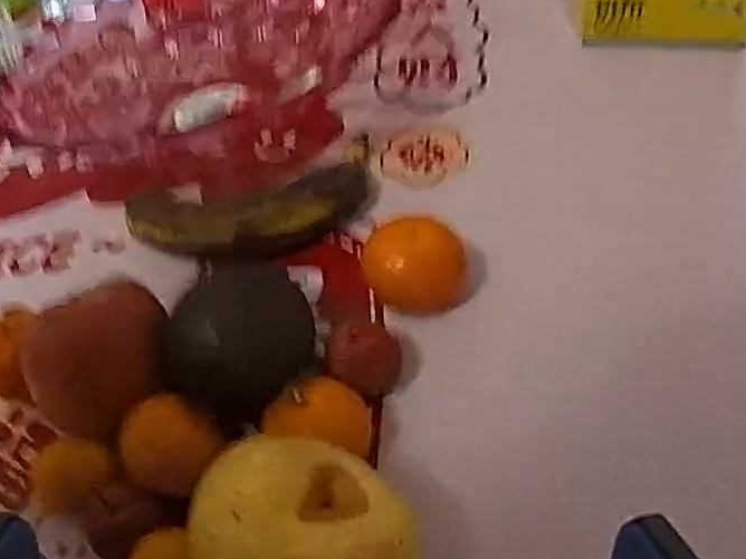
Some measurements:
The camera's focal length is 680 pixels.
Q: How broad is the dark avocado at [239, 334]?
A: 60 mm.
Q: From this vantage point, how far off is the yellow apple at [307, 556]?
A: 176 mm.
